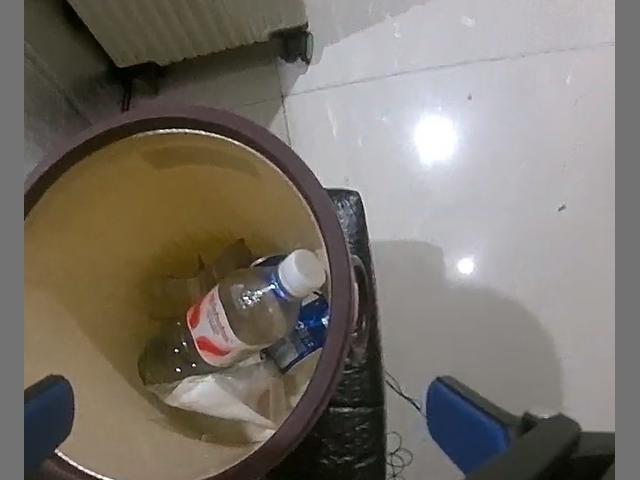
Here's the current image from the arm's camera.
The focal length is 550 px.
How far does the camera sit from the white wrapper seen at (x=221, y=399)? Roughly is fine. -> 17 inches
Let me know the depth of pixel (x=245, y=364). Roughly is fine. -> 18 inches
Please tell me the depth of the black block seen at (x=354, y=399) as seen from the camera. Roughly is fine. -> 21 inches
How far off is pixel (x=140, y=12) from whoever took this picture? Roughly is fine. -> 30 inches
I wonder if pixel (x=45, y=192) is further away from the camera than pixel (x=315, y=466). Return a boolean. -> false
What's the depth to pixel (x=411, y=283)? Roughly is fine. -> 32 inches
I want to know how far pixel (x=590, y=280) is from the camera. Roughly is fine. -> 31 inches
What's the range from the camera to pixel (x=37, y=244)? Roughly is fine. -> 14 inches
